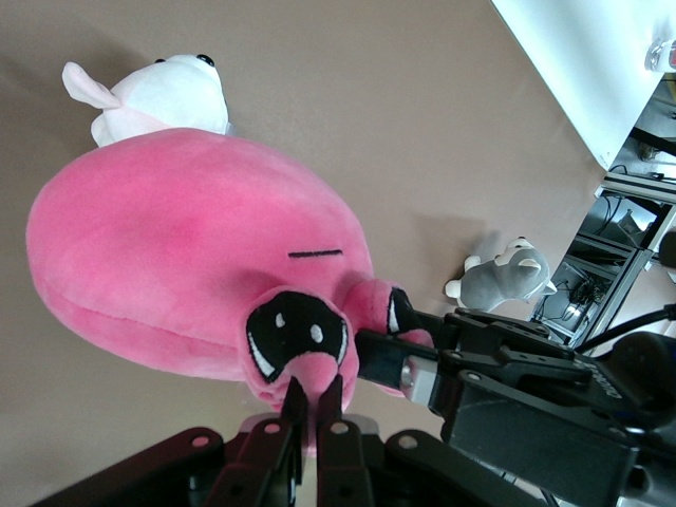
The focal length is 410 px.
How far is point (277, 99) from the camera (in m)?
0.543
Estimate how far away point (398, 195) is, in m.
0.722
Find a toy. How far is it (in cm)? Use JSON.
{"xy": [518, 274], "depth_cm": 80.3}
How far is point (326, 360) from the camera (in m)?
0.150
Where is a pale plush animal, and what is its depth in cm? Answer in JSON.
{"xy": [174, 92], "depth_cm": 33.6}
